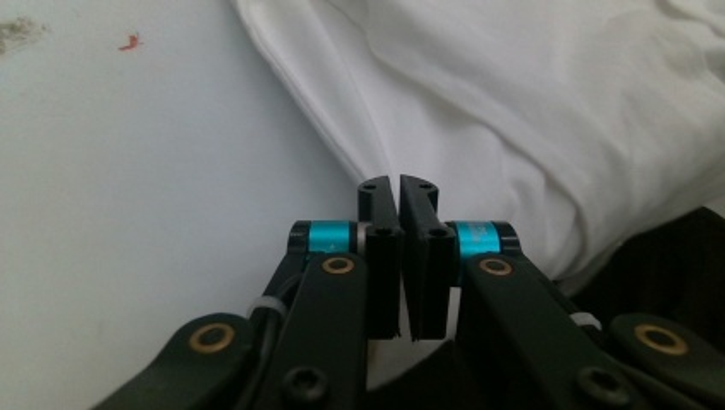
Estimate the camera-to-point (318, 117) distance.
~14 centimeters
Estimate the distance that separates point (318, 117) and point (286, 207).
~4 centimeters
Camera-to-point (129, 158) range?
~13 centimeters
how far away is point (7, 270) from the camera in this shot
~11 centimeters
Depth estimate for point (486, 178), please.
~13 centimeters
